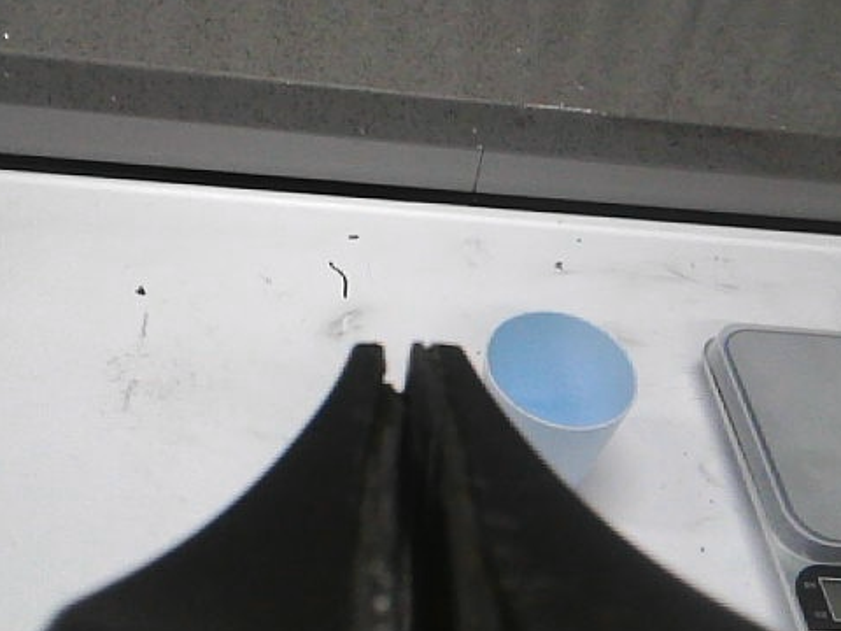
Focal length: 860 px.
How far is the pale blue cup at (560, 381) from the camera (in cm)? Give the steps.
True span ≈ 7.8 cm
Edge pixels: (503, 324), (612, 433)
Span in pixels = √((612 − 503)² + (433 − 324)²) = 154 px
Depth = focal length × true span / span in pixels = 860 × 7.8 / 154 = 43.6 cm
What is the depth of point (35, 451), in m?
0.443
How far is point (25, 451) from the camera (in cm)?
44.3
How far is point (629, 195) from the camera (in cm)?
66.0
